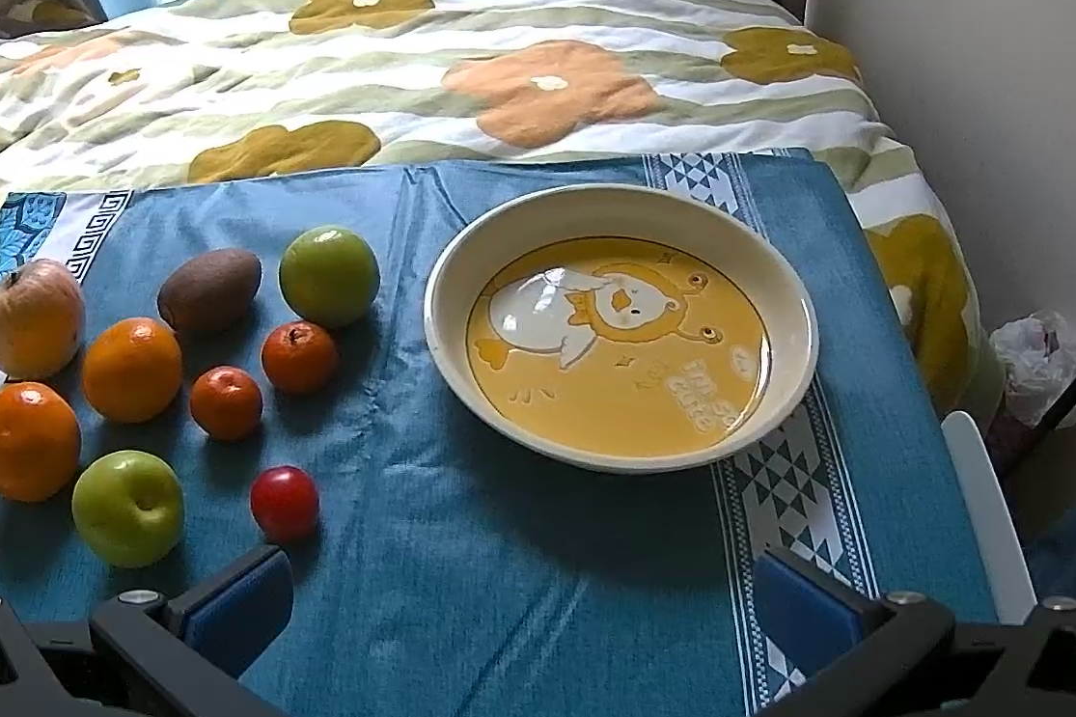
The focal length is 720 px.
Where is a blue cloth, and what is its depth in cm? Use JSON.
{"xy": [488, 592], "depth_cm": 29.9}
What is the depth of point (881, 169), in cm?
78.4
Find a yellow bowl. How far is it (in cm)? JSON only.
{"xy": [564, 214], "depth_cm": 42.8}
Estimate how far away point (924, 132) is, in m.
1.029
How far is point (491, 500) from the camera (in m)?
0.328
